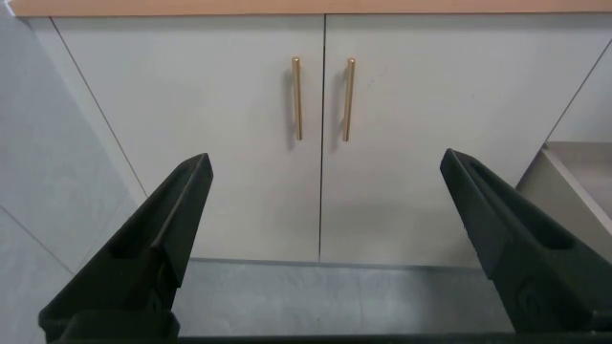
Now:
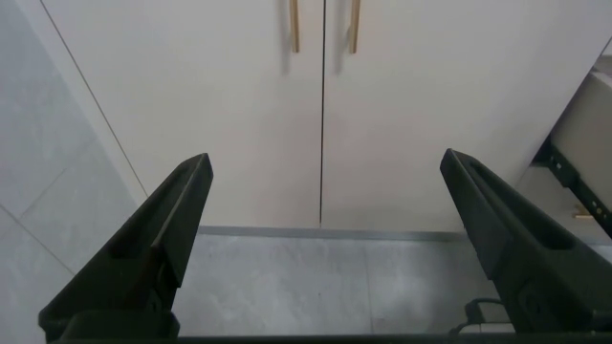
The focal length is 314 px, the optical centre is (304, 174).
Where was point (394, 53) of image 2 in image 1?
[381, 137]
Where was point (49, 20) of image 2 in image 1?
[98, 108]
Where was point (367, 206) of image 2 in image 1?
[360, 246]
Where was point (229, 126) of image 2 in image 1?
[242, 185]
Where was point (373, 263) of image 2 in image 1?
[366, 291]
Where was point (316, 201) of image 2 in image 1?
[316, 241]
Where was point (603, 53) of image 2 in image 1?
[551, 142]
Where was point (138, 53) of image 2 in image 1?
[168, 132]
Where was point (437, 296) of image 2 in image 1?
[422, 323]
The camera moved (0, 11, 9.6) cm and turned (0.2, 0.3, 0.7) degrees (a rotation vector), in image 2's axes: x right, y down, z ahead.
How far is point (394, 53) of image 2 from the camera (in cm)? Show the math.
Match in image 1: (381, 137)
Lens distortion: small
Without the rotation = (381, 137) rotated by (-0.2, -0.3, -0.7) degrees = (379, 137)
Shift in y = 137 - 53 = 84 px
Pixels from centre = 137 - 174 = -37 px
Depth = (focal length * move down - pixels from centre * move ahead) / shift = (314 * 11 - (-37) * 9.6) / 84 = (3454 - (-355.2)) / 84 = 3809.2 / 84 = 45.3 cm
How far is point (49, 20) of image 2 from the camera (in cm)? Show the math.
Match in image 1: (98, 108)
Lens distortion: small
Without the rotation = (98, 108) rotated by (-0.2, -0.3, -0.7) degrees = (95, 111)
Shift in y = 111 - 20 = 91 px
Pixels from centre = 111 - 174 = -63 px
Depth = (focal length * move down - pixels from centre * move ahead) / shift = (314 * 11 - (-63) * 9.6) / 91 = (3454 - (-604.8)) / 91 = 4058.8 / 91 = 44.6 cm
